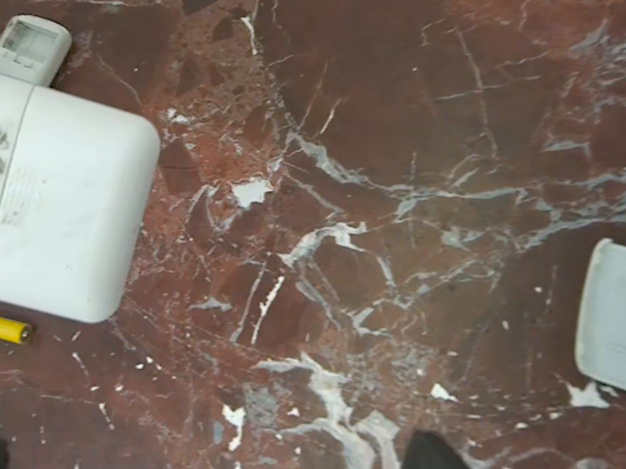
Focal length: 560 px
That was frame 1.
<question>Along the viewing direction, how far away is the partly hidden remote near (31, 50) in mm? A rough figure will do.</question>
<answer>339</answer>
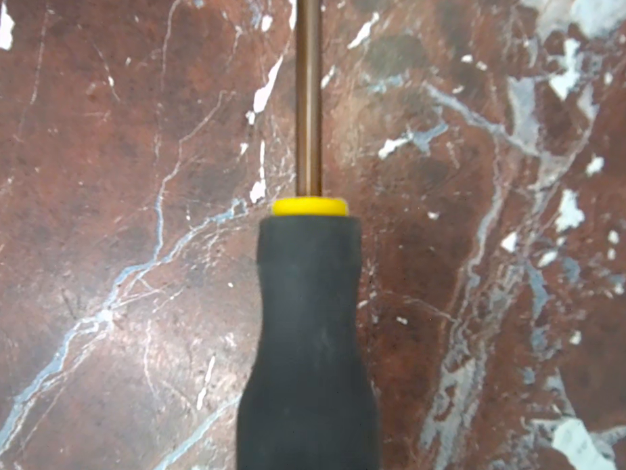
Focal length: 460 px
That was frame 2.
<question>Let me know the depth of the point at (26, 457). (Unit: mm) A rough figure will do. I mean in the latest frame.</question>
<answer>131</answer>
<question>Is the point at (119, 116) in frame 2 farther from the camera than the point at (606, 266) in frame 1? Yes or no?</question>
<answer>no</answer>
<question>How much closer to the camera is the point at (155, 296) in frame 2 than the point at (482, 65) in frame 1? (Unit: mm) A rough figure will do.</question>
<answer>157</answer>
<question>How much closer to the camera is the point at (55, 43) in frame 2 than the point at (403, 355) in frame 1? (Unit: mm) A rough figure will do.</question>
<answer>137</answer>
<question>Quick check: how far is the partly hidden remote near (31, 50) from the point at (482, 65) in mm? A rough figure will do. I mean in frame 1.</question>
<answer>275</answer>
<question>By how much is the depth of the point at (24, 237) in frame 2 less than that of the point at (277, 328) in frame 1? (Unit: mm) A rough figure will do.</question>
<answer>147</answer>
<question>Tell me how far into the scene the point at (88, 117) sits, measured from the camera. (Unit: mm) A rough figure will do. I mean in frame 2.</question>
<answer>125</answer>
